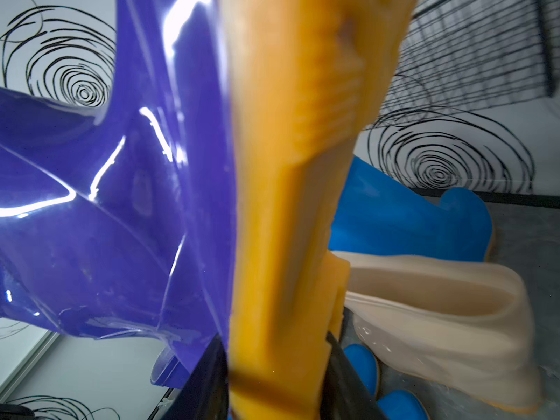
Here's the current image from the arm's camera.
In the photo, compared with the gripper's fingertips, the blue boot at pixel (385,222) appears higher.
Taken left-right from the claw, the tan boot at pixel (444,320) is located 126 mm right.
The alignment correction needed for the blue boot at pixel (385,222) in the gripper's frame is 173 mm right and 92 mm down.
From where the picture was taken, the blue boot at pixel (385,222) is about 365 mm away.
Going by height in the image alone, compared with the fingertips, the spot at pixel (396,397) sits lower.
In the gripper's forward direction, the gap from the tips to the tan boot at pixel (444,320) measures 59 mm.
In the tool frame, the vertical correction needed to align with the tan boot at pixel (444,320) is 58 mm down.
